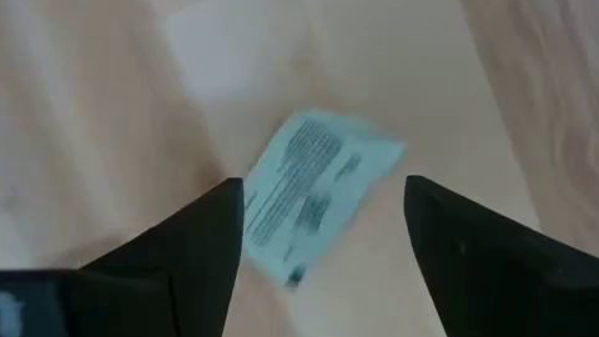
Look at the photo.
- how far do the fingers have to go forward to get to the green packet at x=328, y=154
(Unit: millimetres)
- ~16 mm.
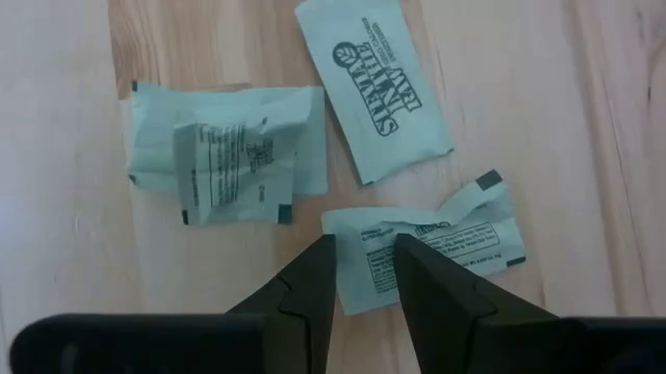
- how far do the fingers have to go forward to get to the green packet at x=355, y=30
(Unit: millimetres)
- ~29 mm.
